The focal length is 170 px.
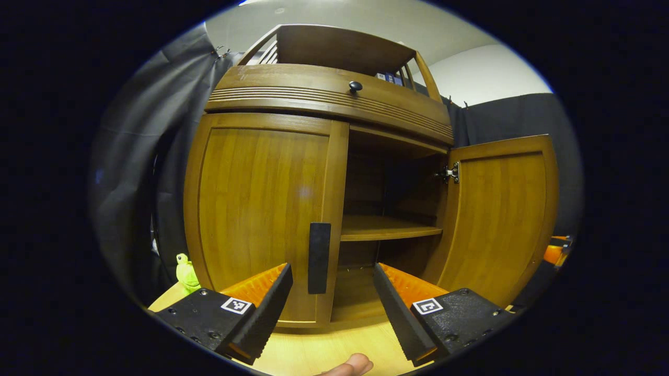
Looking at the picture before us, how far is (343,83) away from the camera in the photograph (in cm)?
25.8

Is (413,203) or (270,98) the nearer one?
(270,98)

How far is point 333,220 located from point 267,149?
0.16 meters

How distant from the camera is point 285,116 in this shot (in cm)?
23.4

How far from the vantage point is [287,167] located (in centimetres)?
23.7

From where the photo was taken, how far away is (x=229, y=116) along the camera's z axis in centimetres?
20.9

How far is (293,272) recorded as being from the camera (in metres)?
0.24

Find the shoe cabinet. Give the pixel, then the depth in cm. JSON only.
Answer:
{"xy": [324, 105], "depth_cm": 24.6}

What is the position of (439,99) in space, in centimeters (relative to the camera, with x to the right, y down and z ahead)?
(30.1, -29.3, 33.5)

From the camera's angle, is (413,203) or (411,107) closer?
(411,107)

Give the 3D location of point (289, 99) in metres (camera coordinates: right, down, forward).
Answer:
(-0.073, -0.171, 0.233)

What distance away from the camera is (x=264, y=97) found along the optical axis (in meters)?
0.22

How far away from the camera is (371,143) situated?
14.18 inches

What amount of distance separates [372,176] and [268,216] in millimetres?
461

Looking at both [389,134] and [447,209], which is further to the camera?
[447,209]

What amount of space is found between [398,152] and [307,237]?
33.3 cm

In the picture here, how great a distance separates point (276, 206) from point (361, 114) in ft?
0.73

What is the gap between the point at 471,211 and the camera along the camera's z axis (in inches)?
10.05

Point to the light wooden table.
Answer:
(324, 350)
